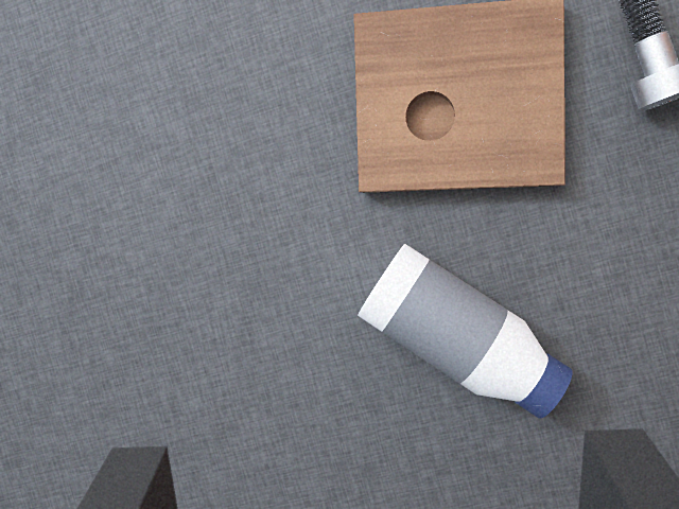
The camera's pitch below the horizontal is 79 degrees.
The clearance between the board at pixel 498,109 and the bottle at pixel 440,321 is 28 millimeters.
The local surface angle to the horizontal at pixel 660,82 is 27 degrees.
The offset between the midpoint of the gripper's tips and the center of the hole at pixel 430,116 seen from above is 89 millimeters.
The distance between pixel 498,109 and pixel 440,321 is 111 millimeters.
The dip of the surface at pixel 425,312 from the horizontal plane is 5 degrees.
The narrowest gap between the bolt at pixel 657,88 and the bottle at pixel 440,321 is 117 millimeters.
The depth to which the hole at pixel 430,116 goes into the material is 11 millimeters.
